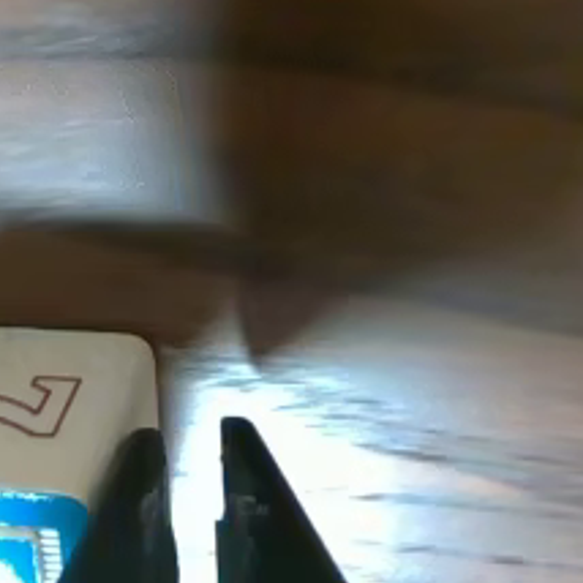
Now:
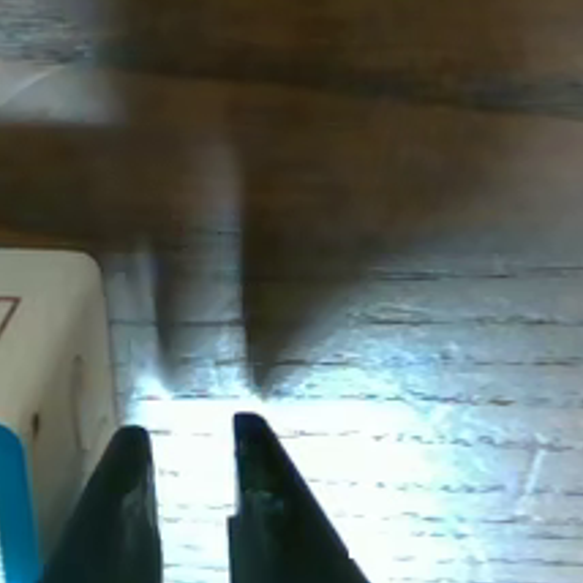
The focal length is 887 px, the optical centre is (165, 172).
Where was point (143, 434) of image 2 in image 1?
on the gripper
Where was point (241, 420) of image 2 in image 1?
on the gripper
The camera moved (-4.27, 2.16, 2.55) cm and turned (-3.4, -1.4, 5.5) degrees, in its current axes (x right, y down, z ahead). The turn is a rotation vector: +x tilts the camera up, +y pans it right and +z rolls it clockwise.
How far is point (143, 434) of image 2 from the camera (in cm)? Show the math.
Same point in image 1: it moves with the camera, so can't triangulate
Estimated depth ≈ 9.0 cm
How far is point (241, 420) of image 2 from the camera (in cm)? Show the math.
Same point in image 1: it moves with the camera, so can't triangulate
Estimated depth ≈ 9.2 cm
